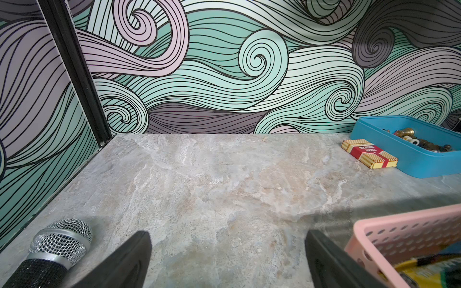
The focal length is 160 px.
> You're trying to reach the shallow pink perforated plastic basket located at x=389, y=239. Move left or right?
Right
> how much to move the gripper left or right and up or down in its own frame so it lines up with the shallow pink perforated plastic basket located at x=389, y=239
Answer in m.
Right 0.179 m and down 0.078 m
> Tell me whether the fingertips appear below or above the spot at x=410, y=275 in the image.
Above
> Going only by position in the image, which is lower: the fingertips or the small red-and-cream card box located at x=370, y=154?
The fingertips
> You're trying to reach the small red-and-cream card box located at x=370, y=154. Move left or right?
Right
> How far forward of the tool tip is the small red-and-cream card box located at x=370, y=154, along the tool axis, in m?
0.272 m
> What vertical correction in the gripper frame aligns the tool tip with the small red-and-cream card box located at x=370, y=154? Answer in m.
Down 0.101 m
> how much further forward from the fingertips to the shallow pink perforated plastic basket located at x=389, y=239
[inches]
2.1 in
